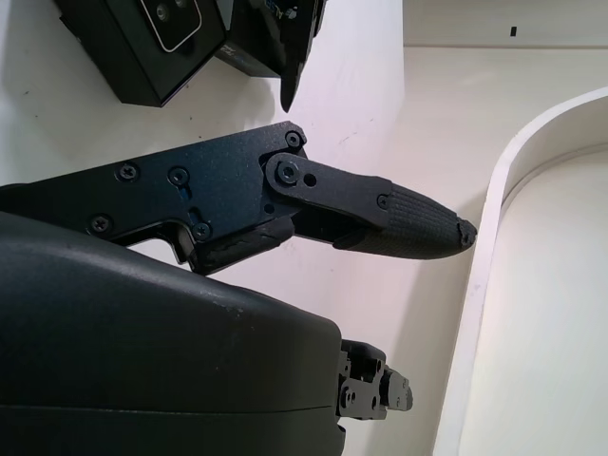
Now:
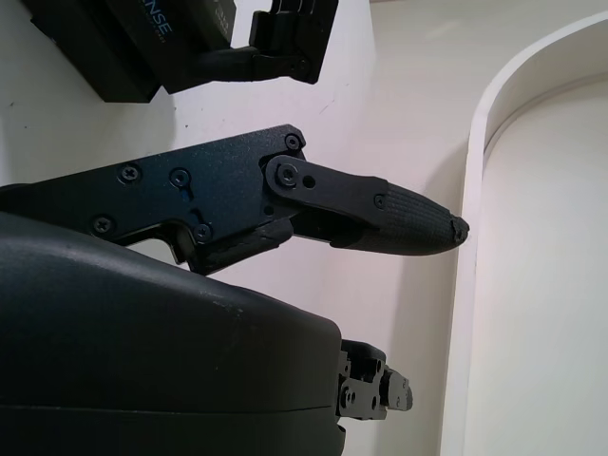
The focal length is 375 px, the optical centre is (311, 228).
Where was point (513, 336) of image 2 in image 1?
[512, 399]
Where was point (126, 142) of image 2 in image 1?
[137, 145]
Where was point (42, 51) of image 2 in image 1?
[67, 47]
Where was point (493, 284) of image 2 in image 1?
[496, 340]
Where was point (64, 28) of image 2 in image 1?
[90, 28]
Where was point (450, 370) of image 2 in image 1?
[438, 426]
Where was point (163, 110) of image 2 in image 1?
[179, 118]
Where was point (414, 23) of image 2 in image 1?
[447, 69]
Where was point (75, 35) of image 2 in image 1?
[100, 35]
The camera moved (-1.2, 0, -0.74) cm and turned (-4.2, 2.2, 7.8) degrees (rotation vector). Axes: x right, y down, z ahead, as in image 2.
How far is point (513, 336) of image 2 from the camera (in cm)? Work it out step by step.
Same point in image 1: (512, 399)
Lens distortion: small
Without the rotation = (512, 399) rotated by (4.2, -2.2, -7.8) degrees = (507, 338)
Shift in x = 507 − 513 = -6 px, too small to triangulate
Depth by eye ≈ 53.1 cm
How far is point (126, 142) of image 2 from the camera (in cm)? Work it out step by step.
Same point in image 1: (137, 145)
Lens distortion: small
Without the rotation = (137, 145) rotated by (4.2, -2.2, -7.8) degrees = (104, 140)
Shift in x = 104 − 126 = -22 px
Pixels from centre = 104 − 311 = -207 px
Depth = (focal length × move right − pixels from centre × move ahead) ÷ shift = (375 × (-1.2) − (-207) × (-0.74)) ÷ (-22) = (-450 − 153.18) ÷ (-22) = -603.18 ÷ (-22) = 27.4 cm
